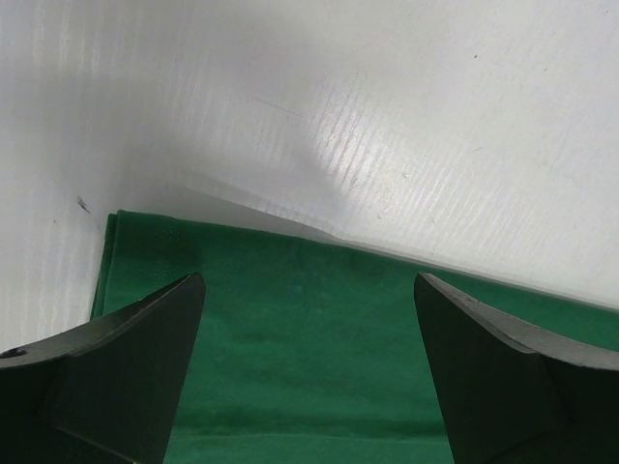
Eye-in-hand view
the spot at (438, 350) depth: 4.8 inches
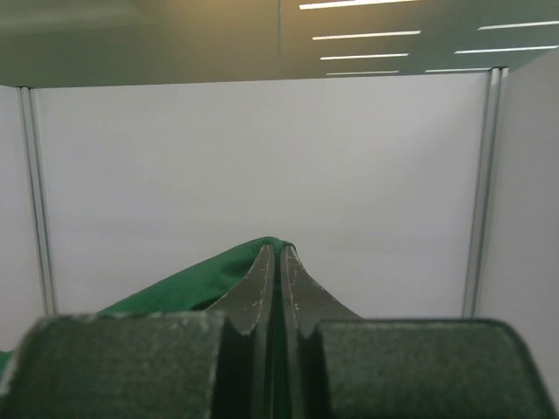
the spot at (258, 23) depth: 19.7 inches
